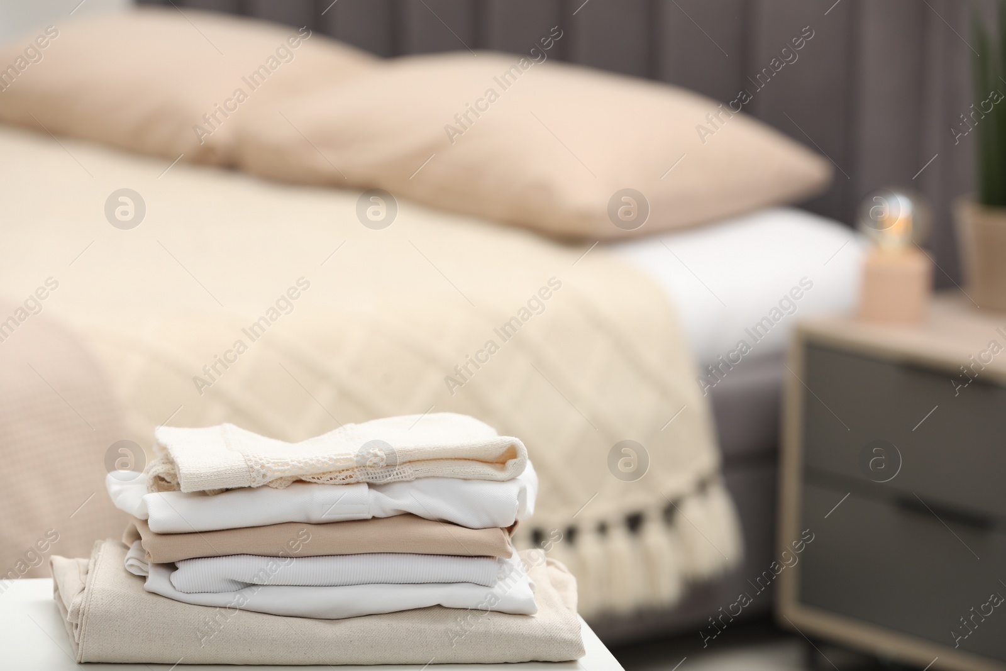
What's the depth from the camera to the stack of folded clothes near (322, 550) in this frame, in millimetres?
The stack of folded clothes near (322, 550) sits about 1008 mm away.
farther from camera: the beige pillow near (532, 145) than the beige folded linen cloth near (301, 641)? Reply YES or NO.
YES
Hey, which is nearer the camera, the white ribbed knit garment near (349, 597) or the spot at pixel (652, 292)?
the white ribbed knit garment near (349, 597)
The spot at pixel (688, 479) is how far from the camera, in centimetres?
Around 187.0 cm.
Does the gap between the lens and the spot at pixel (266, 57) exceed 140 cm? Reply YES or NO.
YES
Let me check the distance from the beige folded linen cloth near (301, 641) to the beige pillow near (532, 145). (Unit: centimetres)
My estimate is 114.0 cm.
